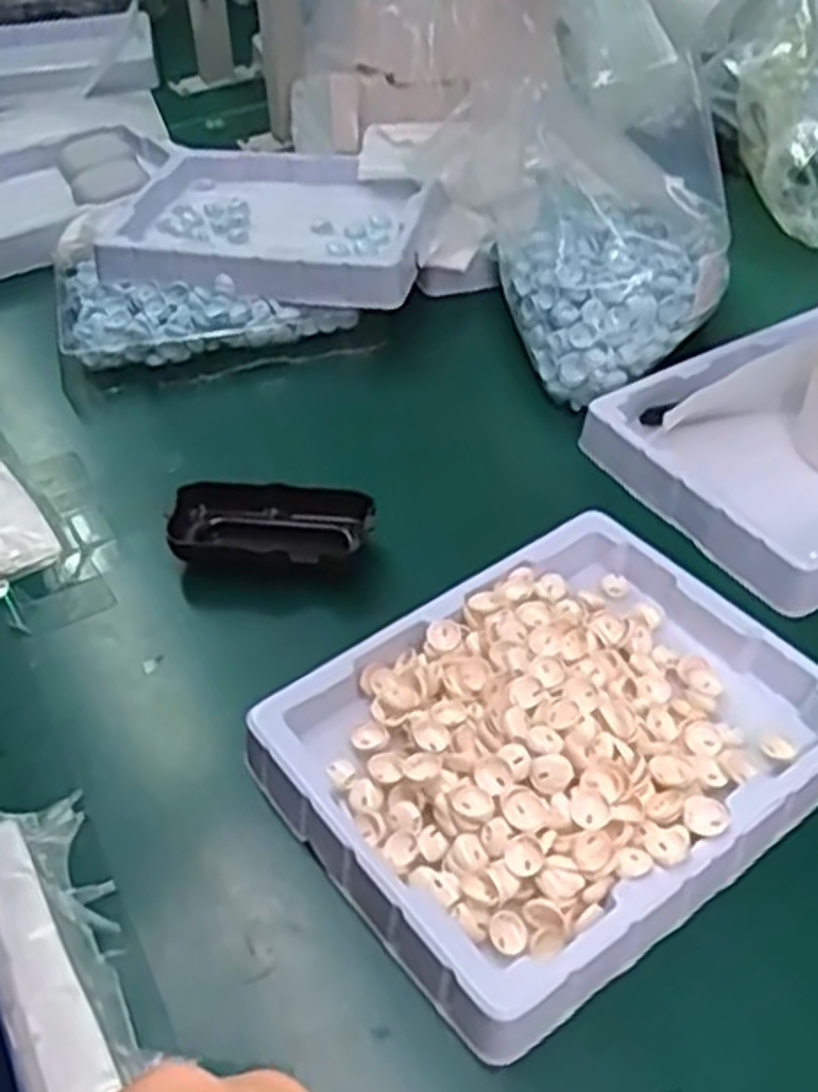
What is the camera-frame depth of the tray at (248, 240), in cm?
74.3
